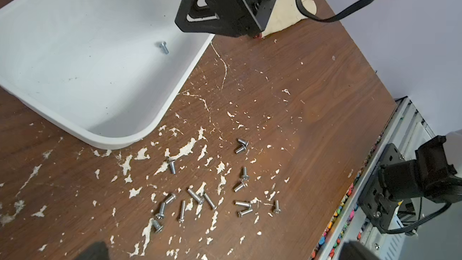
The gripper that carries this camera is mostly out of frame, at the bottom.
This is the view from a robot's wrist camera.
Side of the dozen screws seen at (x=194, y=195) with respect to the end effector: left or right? left
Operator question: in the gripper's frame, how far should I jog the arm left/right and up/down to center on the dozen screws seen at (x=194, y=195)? left by 3 centimeters; down by 12 centimeters
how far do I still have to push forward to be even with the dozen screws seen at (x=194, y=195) approximately 16 centimeters
